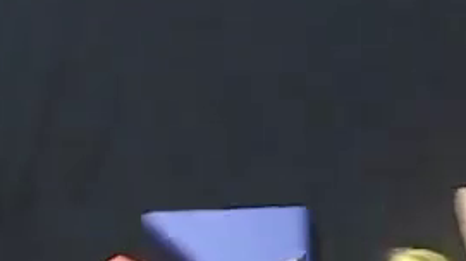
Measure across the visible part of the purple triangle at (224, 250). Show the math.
Actual size ≈ 4.1 cm
Opposite edges: (172, 253), (309, 247)
Apparent size = √((309 - 172)² + (253 - 247)²) = 137 px
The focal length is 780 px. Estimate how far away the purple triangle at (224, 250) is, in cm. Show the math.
Depth = focal length × actual size / apparent size = 780 × 4.1 / 137 = 23.3 cm
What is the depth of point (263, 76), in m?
0.265
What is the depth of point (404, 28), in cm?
28.0
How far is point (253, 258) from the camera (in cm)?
21.9
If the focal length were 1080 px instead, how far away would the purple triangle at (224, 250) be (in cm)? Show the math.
Depth = focal length × actual size / apparent size = 1080 × 4.1 / 137 = 32.3 cm
